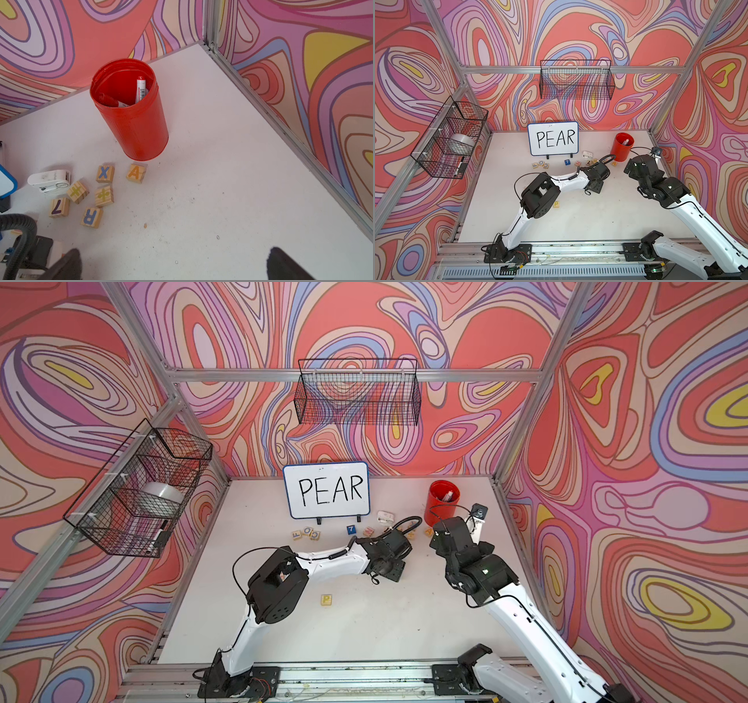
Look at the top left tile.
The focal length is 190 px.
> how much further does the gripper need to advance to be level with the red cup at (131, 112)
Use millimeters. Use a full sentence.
The along-axis distance from the fingertips to the red cup at (131, 112) works out to 218 millimeters.
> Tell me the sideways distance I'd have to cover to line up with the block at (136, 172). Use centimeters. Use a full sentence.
Relative to the jaws, the side-to-side position of the block at (136, 172) is 8.2 centimeters to the left.
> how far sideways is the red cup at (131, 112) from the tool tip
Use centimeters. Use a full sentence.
Taken left-right from the claw, the red cup at (131, 112) is located 7.1 centimeters to the left.
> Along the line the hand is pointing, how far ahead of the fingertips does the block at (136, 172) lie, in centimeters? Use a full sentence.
The remaining forward travel before the fingers are even with the block at (136, 172) is 26.0 centimeters.
